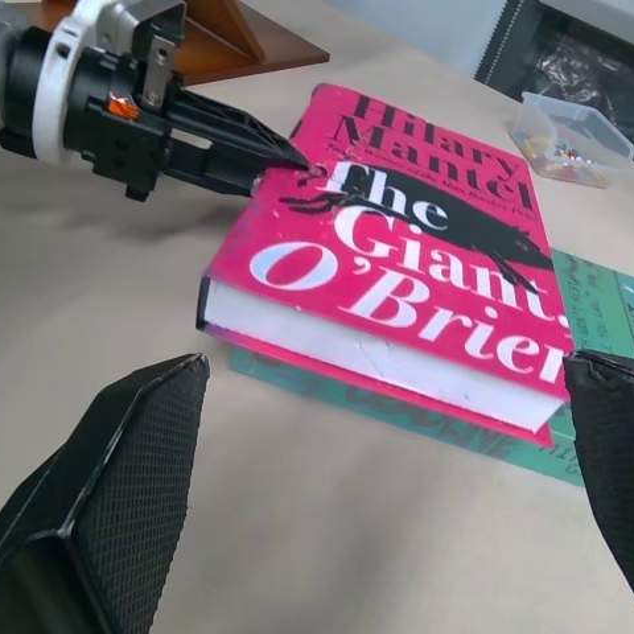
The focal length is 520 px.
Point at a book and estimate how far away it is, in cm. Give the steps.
Position in the image: (388, 271)
Edges: (249, 203), (563, 308)
Size in pixels = √((563 - 249)² + (308 - 203)²) = 331 px
Actual size ≈ 16.7 cm
Depth = focal length · actual size / size in pixels = 520 · 16.7 / 331 = 26.2 cm
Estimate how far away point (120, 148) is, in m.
0.246
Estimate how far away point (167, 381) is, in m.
0.084
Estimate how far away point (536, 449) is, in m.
0.252
